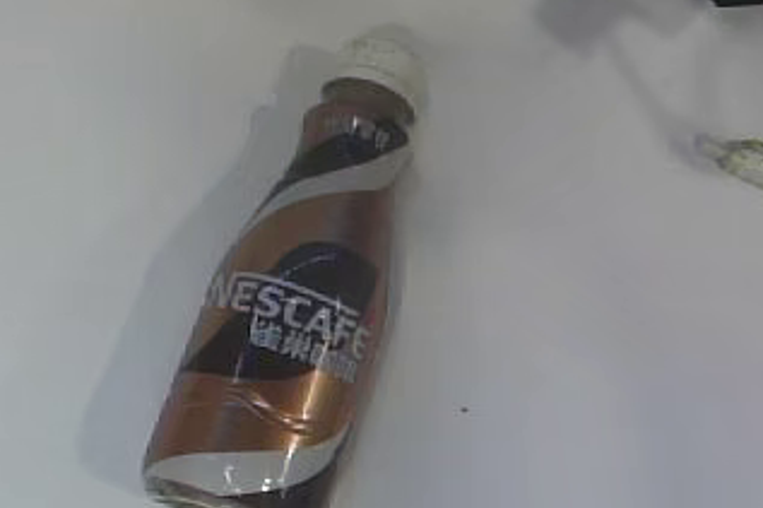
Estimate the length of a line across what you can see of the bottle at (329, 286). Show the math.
True size ≈ 5.3 cm
Opposite edges: (231, 250), (389, 308)
Apparent size = √((389 - 231)² + (308 - 250)²) = 168 px
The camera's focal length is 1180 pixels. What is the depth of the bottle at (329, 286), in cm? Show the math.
Distance from the camera = focal length · true size / apparent size = 1180 · 5.3 / 168 = 37.2 cm
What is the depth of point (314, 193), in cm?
37.1
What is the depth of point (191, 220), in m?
0.412
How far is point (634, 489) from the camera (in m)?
0.415
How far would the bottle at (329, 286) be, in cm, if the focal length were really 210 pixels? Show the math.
Distance from the camera = focal length · true size / apparent size = 210 · 5.3 / 168 = 6.6 cm
